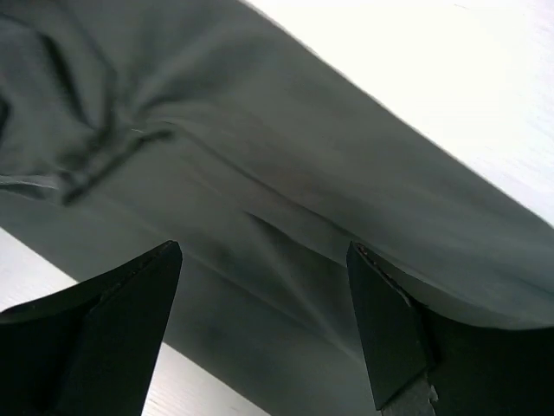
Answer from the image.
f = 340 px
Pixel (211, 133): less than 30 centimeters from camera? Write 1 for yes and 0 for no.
1
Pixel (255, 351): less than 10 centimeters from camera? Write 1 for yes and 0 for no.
0
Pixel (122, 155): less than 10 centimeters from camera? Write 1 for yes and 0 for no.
0
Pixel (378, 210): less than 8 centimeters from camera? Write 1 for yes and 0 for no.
0
